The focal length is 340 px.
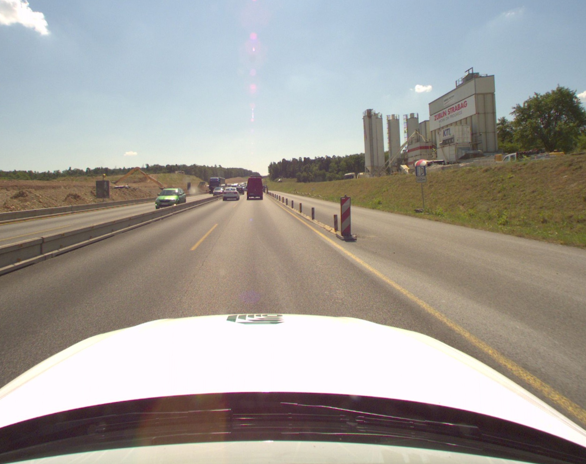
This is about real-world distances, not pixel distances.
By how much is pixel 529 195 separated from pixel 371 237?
1067 cm

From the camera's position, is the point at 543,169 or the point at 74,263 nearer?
the point at 74,263

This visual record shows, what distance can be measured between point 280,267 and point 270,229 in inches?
230

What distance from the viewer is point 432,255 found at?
7.94 m

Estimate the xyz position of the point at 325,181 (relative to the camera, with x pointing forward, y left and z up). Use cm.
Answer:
(7321, -649, 1060)

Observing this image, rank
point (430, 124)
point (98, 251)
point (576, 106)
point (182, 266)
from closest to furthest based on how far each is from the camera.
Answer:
point (182, 266)
point (98, 251)
point (576, 106)
point (430, 124)

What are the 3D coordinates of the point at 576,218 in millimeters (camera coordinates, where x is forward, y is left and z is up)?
(13448, -9822, 571)

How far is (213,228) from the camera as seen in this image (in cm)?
1278

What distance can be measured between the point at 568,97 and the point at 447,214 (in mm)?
53227

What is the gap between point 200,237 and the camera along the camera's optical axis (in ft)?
33.7

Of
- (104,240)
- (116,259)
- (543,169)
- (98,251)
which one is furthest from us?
(543,169)

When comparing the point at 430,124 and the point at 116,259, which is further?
the point at 430,124

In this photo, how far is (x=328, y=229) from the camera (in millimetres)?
12168

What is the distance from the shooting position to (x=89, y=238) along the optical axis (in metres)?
8.98

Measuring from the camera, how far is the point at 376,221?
1544 centimetres

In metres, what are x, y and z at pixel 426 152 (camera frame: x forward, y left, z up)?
(69.03, -25.63, 15.67)

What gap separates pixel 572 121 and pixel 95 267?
228ft

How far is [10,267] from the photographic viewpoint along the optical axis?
5870 millimetres

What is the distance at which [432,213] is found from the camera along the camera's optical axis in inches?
773

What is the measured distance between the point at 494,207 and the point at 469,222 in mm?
3961

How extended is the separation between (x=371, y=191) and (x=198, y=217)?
79.9 ft

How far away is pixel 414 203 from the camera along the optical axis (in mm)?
25050

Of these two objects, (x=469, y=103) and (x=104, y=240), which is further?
(x=469, y=103)
